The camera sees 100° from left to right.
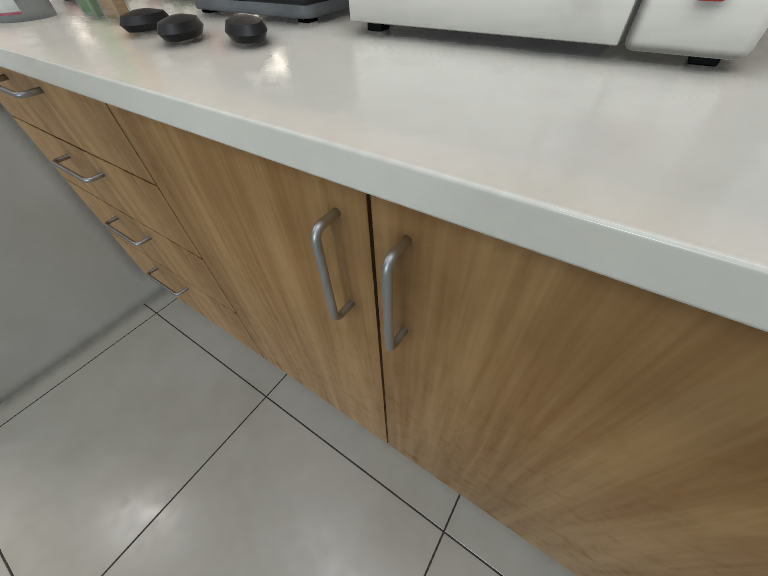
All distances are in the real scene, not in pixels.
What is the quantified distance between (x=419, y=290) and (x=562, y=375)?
148 millimetres

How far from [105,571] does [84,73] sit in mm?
1026

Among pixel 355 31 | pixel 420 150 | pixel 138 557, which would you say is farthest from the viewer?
pixel 138 557

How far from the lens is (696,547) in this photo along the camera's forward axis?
13.39 inches

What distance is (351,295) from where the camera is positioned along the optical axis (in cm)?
40.8

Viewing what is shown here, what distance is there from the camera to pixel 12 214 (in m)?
0.882

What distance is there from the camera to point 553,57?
1.034ft

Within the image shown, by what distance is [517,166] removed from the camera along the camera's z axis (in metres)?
0.179

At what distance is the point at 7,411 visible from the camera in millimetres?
1008

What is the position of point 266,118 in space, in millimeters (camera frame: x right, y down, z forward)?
(-86, -125, 237)

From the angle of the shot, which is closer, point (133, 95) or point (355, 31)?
point (133, 95)

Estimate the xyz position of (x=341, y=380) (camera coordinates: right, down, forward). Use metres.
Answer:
(-0.089, 0.194, 0.675)

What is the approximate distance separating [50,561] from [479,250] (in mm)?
1208

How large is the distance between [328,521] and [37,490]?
792 mm

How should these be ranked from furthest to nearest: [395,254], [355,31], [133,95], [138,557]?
[138,557] → [355,31] → [133,95] → [395,254]

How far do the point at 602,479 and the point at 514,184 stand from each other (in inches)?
14.61

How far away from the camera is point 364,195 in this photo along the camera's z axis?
278 millimetres

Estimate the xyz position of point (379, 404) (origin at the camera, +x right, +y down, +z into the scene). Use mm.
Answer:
(-9, 230, 635)

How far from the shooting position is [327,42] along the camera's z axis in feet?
1.271

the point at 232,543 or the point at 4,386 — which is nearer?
the point at 232,543

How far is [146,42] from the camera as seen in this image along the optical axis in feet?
1.379

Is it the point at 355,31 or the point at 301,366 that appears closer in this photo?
the point at 355,31

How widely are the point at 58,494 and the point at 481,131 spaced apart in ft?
4.262
